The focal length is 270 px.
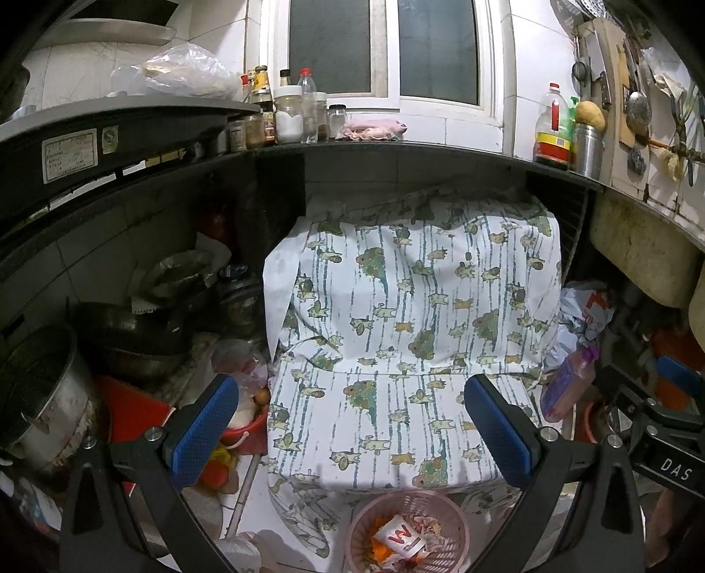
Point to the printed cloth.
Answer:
(414, 334)

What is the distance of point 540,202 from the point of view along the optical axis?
1.679ft

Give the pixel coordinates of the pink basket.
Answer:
[407, 533]

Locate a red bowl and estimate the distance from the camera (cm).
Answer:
(242, 433), 52.6 cm

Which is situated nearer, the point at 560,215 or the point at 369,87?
the point at 560,215

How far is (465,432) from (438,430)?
55 millimetres

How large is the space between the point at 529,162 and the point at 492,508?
84.7 centimetres

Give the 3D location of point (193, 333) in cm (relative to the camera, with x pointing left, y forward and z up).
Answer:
(40.9, 60.8, -9.4)

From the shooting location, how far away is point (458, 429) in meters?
0.451

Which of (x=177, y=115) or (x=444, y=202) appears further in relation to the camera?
(x=444, y=202)

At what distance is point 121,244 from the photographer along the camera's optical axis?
553 mm

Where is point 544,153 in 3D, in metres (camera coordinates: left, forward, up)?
(-0.555, 0.554, 0.414)

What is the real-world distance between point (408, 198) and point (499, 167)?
33.4cm

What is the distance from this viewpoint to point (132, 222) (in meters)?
0.584

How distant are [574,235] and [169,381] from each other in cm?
103.5

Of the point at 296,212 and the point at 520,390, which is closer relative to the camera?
the point at 520,390

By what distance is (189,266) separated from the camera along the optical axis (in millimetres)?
687

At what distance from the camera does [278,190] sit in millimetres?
639

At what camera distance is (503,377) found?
1.800ft

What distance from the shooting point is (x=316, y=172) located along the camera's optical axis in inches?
31.00
